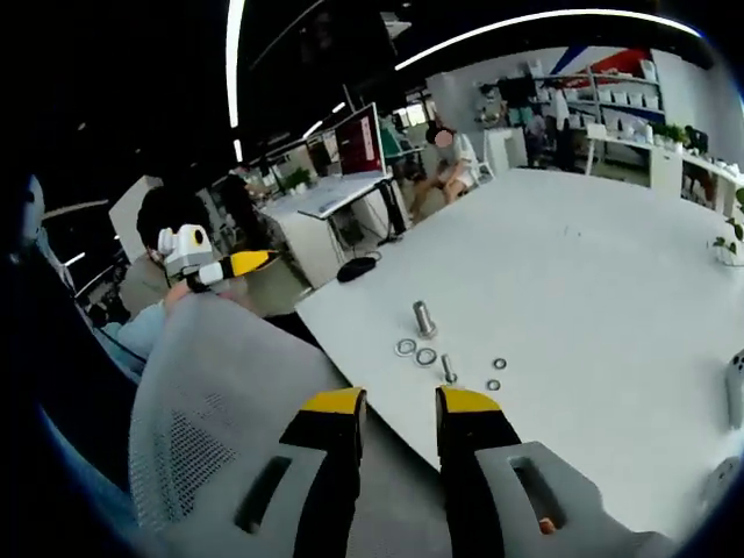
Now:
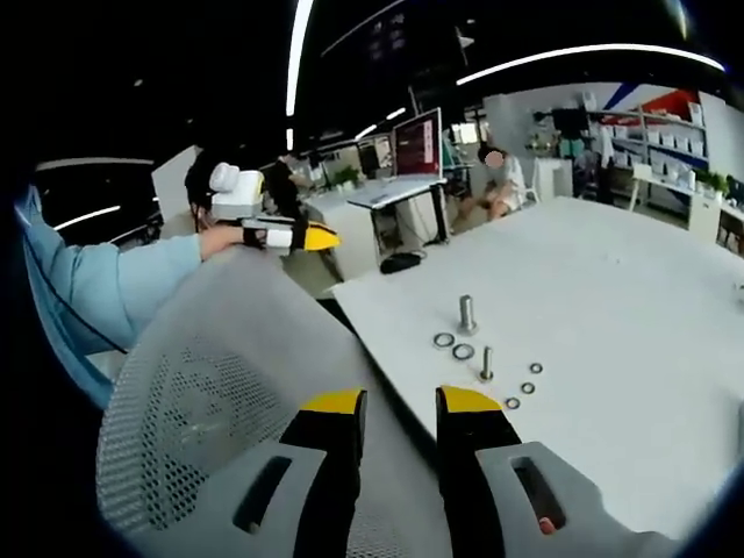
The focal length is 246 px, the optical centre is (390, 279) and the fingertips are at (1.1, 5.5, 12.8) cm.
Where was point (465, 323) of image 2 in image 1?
[423, 328]
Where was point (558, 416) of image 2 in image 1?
[528, 409]
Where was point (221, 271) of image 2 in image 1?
[185, 323]
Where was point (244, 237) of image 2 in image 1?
[189, 285]
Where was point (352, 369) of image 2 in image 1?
[325, 385]
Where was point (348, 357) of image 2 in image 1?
[319, 374]
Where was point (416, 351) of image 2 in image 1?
[382, 361]
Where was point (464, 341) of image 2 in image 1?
[425, 345]
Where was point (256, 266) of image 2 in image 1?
[216, 308]
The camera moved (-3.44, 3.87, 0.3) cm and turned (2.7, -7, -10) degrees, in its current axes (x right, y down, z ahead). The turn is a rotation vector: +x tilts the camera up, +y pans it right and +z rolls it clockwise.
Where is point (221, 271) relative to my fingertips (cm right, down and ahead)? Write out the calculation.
Match in image 1: (185, 323)
Lens distortion: too large to triangulate
Depth ≈ 23.2 cm
Right of the camera ≈ -19.2 cm
Down from the camera ≈ -0.9 cm
From the fingertips = (right, down, depth) - fingertips = (-19.2, -0.9, 23.2) - (1.1, 5.5, 12.8) = (-20.3, -6.4, 10.4) cm
Between the fingers? no
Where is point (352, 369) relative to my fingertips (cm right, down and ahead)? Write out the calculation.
Match in image 1: (325, 385)
Lens distortion: too large to triangulate
Depth ≈ 35.4 cm
Right of the camera ≈ -5.7 cm
Down from the camera ≈ 13.7 cm
From the fingertips = (right, down, depth) - fingertips = (-5.7, 13.7, 35.4) - (1.1, 5.5, 12.8) = (-6.8, 8.2, 22.6) cm
Between the fingers? no
